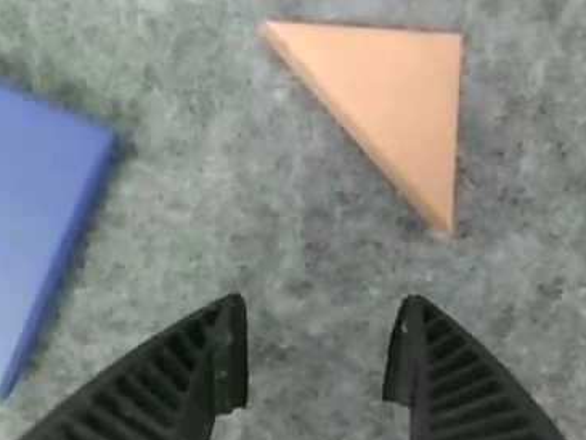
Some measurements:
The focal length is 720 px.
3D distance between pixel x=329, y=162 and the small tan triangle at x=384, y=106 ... 0.6 inches
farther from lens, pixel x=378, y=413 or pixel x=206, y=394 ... pixel x=378, y=413
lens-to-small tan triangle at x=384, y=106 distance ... 4.8 inches
